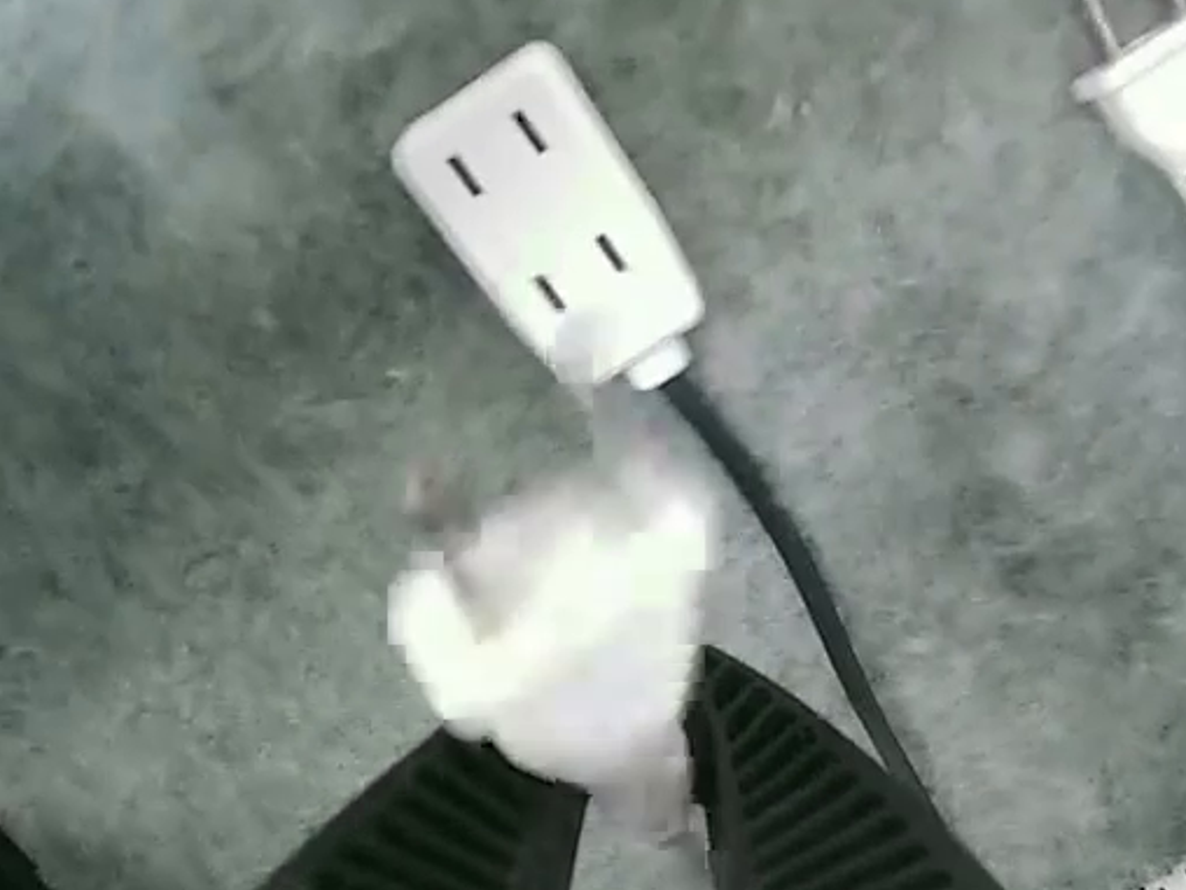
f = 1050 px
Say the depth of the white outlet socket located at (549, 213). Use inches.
6.3
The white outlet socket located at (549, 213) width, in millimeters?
30
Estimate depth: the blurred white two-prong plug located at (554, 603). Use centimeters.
10.5
